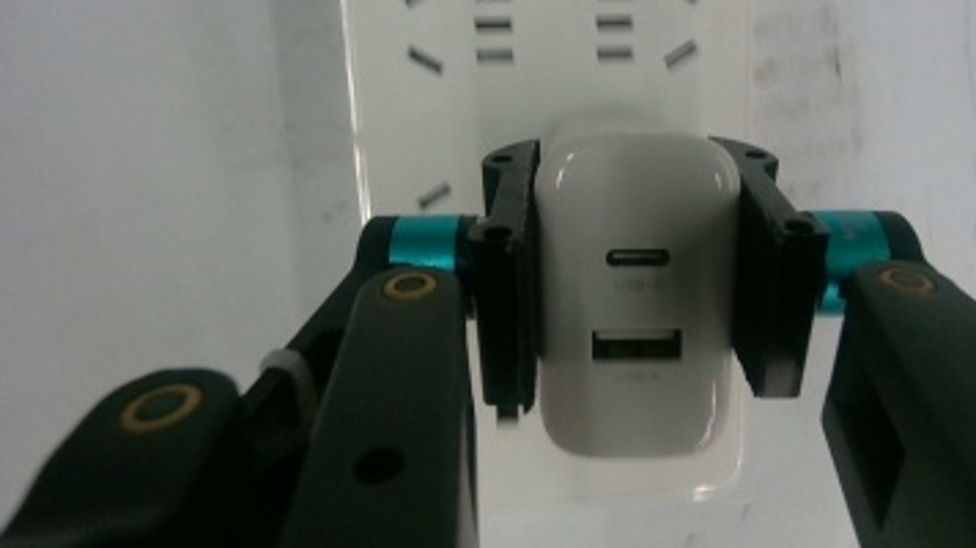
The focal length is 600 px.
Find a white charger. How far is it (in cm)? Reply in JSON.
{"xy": [637, 187], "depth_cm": 9.0}
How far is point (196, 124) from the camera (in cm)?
14.8
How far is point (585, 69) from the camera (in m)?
0.126
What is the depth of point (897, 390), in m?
0.060
